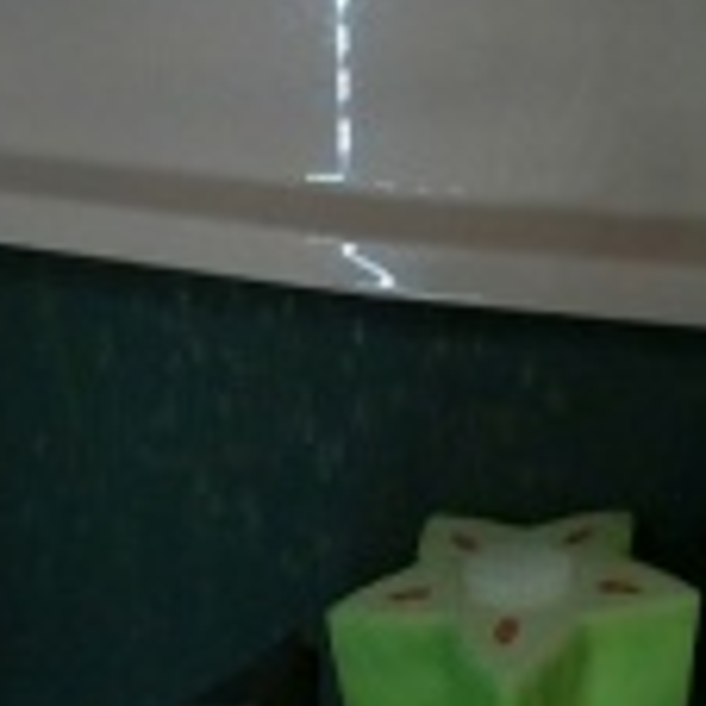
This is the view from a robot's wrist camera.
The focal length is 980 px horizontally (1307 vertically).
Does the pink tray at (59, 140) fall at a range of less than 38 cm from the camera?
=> yes
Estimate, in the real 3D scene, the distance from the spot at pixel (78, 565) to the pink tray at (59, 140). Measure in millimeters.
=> 55 mm
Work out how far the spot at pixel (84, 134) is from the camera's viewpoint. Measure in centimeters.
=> 17.6 cm
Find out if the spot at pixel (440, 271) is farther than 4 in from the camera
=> yes
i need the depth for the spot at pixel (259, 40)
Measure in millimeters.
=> 166 mm
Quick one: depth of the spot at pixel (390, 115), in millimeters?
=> 159 mm
